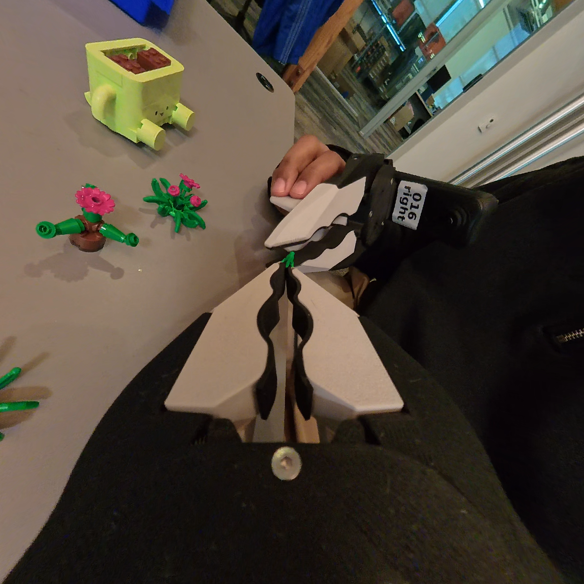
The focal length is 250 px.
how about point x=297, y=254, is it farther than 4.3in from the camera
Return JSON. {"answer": true}
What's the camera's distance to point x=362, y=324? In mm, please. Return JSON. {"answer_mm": 92}
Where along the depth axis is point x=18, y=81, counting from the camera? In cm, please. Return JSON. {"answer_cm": 15.5}
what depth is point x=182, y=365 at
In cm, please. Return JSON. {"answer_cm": 7.5}
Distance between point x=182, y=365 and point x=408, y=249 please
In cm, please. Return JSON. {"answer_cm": 36.2}
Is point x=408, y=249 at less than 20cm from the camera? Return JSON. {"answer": false}
